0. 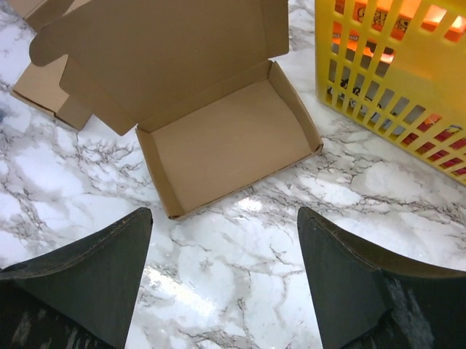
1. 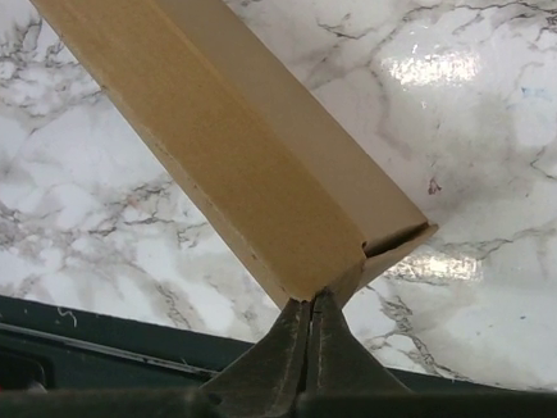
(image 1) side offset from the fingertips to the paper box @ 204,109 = left by 37mm
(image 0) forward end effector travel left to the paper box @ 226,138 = 205mm
